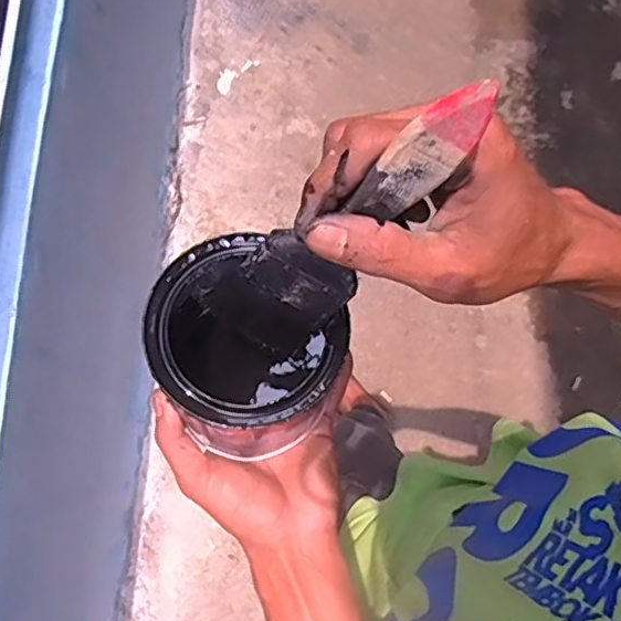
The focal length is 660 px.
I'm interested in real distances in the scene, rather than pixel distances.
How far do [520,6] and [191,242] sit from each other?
0.98 meters

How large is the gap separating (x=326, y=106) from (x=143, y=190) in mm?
511

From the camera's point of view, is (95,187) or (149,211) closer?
(95,187)

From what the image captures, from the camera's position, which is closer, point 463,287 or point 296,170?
point 463,287

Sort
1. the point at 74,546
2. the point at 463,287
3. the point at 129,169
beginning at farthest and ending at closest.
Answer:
the point at 129,169, the point at 74,546, the point at 463,287

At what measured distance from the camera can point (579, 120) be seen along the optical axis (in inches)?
61.82

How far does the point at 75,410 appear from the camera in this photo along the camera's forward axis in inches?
42.37

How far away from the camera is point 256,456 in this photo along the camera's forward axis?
1.426ft

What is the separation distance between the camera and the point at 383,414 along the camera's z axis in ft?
4.67

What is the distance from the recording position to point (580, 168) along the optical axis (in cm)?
158.1

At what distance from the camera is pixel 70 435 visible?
1056 mm

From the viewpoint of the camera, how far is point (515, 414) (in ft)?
4.61

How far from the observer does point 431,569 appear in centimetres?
40.9

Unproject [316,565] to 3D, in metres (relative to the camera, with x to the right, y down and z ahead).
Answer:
(0.004, 0.157, 0.406)

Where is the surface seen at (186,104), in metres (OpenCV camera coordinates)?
(-0.292, -0.484, 1.550)

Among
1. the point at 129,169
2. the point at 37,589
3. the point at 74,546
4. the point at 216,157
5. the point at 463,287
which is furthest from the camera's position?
the point at 216,157

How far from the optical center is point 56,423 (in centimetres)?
101.4

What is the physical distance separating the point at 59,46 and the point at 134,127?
0.36 metres

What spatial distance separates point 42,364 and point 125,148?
0.50 meters

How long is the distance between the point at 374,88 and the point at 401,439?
0.83 m

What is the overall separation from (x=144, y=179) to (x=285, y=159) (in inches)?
13.76

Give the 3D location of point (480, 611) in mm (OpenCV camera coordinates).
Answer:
(90, 159, 349)

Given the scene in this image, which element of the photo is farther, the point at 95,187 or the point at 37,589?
the point at 95,187
